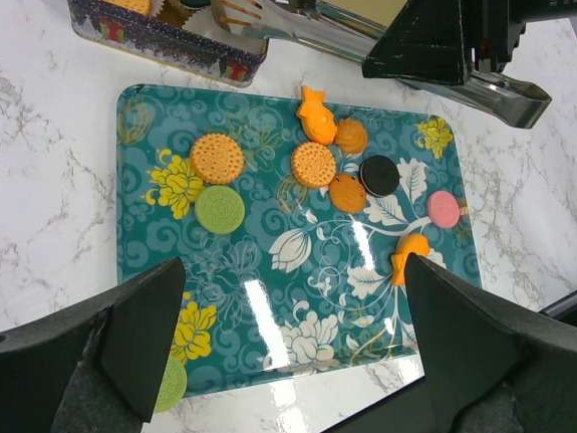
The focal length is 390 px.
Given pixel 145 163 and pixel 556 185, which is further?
pixel 556 185

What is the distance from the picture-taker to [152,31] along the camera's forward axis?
0.335 metres

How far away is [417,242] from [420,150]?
4.82 inches

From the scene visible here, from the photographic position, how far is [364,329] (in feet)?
1.273

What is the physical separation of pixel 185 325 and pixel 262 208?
0.125 metres

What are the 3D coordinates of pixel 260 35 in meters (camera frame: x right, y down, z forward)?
(-0.022, -0.140, 0.304)

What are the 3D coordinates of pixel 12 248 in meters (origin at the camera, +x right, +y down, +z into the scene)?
(-0.209, 0.024, 0.299)

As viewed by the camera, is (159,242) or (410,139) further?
(410,139)

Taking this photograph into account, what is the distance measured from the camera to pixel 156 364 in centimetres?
12.1

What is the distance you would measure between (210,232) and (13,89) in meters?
0.198

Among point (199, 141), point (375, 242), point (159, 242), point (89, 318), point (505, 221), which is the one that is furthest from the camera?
point (505, 221)

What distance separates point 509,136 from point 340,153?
28.2cm

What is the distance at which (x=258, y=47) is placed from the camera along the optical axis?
1.261ft

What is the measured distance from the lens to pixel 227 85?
396mm

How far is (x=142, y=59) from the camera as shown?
36.9cm

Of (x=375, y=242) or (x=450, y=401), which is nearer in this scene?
(x=450, y=401)

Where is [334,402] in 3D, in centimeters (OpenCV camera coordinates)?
(4.3, 17.4, 36.5)

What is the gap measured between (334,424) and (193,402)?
133 millimetres

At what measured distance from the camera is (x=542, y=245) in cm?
51.7

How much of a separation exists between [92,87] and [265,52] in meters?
0.157

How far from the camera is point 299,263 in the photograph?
14.84 inches

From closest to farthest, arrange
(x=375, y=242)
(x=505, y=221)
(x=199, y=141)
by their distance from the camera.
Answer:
(x=199, y=141)
(x=375, y=242)
(x=505, y=221)

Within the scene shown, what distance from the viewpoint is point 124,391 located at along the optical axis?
101 millimetres
